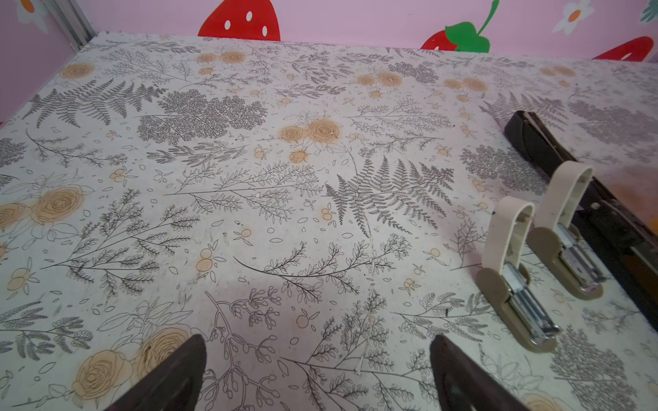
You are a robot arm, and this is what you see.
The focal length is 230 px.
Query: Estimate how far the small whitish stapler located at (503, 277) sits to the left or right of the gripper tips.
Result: right by 148 mm
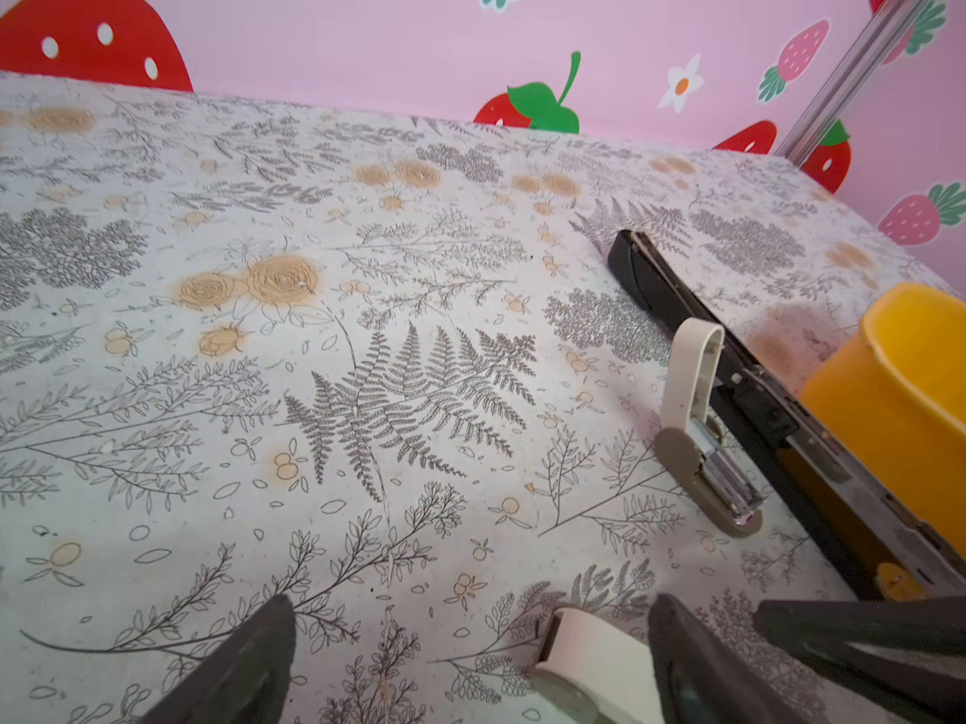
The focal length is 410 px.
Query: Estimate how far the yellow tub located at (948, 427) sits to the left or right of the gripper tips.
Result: right by 243 mm
